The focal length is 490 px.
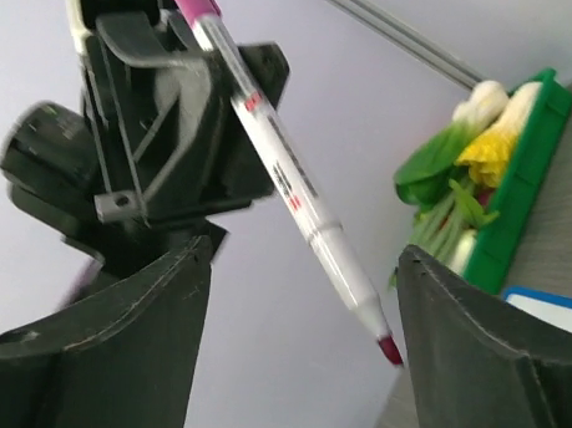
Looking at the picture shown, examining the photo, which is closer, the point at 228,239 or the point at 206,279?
the point at 206,279

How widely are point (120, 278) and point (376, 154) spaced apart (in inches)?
26.07

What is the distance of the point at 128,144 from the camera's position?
20.7 centimetres

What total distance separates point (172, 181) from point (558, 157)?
2.132 ft

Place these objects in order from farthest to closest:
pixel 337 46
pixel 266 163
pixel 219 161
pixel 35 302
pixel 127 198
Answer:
1. pixel 337 46
2. pixel 35 302
3. pixel 127 198
4. pixel 219 161
5. pixel 266 163

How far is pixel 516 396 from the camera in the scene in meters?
0.07

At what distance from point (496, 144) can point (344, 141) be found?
28.4cm

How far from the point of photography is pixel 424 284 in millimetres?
115

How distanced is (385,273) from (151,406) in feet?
2.64

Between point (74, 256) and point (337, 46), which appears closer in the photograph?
point (74, 256)

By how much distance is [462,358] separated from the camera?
0.09 metres

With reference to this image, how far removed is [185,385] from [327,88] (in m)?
0.81

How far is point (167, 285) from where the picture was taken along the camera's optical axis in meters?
0.11

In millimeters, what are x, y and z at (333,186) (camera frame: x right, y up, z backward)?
(86, 51, -871)

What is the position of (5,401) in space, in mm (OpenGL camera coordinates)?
(-29, -20, -53)

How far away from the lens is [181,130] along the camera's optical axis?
0.19m

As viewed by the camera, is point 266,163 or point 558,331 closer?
point 558,331

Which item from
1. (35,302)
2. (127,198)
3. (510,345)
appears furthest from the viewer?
(35,302)

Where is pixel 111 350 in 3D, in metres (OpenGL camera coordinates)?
(-0.028, -0.022, -0.080)

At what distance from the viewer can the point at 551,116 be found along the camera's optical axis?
68.5 centimetres

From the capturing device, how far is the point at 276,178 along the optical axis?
132mm

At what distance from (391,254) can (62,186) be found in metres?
0.68

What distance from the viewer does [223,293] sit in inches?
32.68
